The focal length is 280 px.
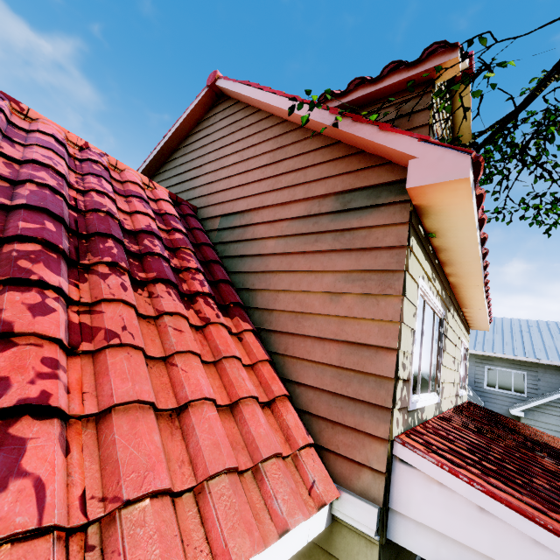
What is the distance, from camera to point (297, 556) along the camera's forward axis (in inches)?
98.2

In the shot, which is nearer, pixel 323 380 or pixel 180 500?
pixel 180 500

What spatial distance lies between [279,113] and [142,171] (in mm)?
4078

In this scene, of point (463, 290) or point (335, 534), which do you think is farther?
point (463, 290)

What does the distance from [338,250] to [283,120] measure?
2.60 meters

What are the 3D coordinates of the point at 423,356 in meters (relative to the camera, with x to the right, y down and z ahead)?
(1.85, 0.99, 3.61)

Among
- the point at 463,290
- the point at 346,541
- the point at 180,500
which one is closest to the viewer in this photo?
the point at 180,500

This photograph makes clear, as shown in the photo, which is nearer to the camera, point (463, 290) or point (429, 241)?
point (429, 241)

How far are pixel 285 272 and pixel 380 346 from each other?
4.79 ft

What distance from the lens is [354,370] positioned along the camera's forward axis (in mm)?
2684

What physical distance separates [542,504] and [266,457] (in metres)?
2.08

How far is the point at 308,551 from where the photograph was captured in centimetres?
246

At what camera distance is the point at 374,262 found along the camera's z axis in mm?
2869

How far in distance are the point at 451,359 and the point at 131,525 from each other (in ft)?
19.2

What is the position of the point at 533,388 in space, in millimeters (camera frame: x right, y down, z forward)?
(14659, 6304, 16203)

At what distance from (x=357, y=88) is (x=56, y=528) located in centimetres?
525

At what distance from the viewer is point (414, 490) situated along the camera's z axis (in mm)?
2189

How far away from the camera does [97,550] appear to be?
3.82ft

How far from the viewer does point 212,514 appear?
1.54m

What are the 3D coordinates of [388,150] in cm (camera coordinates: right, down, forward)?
(112, -135, 291)

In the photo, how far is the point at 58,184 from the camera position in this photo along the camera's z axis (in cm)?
265

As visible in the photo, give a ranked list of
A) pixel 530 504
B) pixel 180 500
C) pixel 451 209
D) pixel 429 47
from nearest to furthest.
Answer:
pixel 180 500, pixel 530 504, pixel 451 209, pixel 429 47

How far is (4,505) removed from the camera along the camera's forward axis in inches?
39.5
